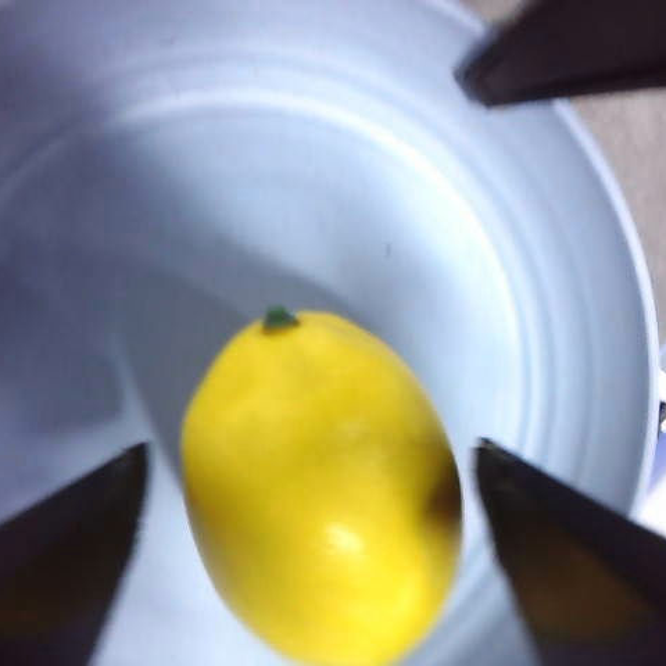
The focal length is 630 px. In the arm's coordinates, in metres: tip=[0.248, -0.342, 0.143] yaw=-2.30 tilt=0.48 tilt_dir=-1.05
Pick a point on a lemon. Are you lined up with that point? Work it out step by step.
Lemon: at (326, 486)
Spot straight below the gripper: (313, 461)
Gap right in the image ≈ -0.001 m
Gap up in the image ≈ -0.002 m
Image right, in the arm's axes = (cos(yaw), sin(yaw)) = (cos(-2.30), sin(-2.30)) = (-0.666, -0.746)
Image up, in the arm's axes = (-sin(yaw), cos(yaw)) = (0.746, -0.666)
Move = gap right × image right + gap up × image up = -0.001 × (-0.666, -0.746) + (-0.002) × (0.746, -0.666) = (-0.001, 0.002) m
Target = tip + move = (0.248, -0.342) + (-0.001, 0.002) = (0.247, -0.340) m
Length of the move = √((-0.001)² + 0.002²) = 0.002 m
Lined up (within 0.02 m)? 0.002 < 0.02, so yes
